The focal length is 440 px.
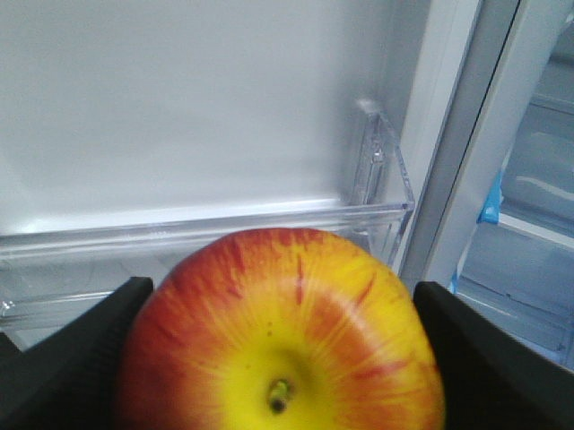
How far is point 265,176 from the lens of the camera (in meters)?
0.311

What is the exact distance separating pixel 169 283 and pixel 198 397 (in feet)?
0.082

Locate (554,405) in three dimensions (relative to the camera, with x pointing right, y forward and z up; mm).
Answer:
(39, 65, -30)

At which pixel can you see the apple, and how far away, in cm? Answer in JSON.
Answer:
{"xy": [280, 336], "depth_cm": 8.4}

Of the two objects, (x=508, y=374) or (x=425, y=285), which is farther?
(x=425, y=285)

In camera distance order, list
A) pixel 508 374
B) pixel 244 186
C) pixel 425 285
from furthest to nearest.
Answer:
pixel 244 186 > pixel 425 285 > pixel 508 374

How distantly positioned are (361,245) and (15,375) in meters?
0.213

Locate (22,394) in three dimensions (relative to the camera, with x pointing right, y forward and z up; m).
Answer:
(-0.038, 0.065, -0.028)

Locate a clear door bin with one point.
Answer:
[207, 225]

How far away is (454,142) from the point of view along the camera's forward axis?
315mm

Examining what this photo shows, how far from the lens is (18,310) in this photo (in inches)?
10.78

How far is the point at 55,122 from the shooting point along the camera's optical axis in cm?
27.2

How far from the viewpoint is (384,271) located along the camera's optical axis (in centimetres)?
9.7

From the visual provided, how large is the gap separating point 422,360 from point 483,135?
0.799ft

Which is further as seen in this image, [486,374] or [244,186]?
[244,186]

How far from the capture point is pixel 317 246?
95 mm

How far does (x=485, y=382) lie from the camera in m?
0.081

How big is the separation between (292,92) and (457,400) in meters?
0.211

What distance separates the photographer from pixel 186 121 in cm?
27.9
